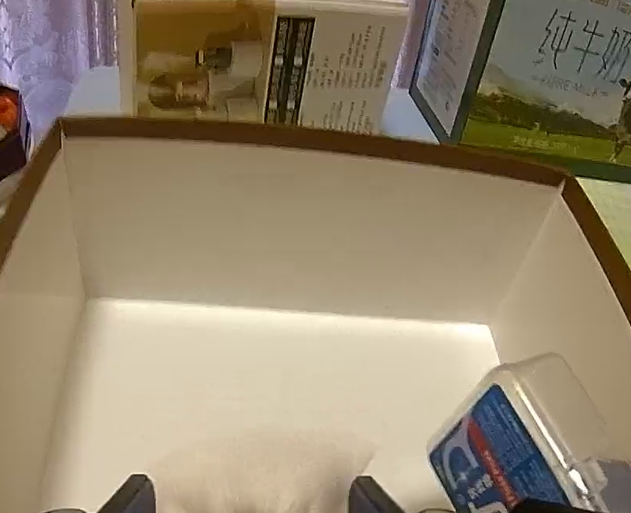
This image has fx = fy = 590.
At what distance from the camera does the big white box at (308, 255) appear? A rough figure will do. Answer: 30 centimetres
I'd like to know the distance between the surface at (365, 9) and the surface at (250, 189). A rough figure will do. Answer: 18 centimetres
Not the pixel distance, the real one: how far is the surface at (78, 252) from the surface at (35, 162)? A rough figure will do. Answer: 8 centimetres
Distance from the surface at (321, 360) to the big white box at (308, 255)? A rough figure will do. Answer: 6 centimetres
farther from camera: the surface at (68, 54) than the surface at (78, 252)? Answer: yes
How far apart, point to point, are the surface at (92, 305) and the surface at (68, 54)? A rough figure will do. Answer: 123 centimetres
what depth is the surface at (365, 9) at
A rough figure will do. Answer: 36 centimetres
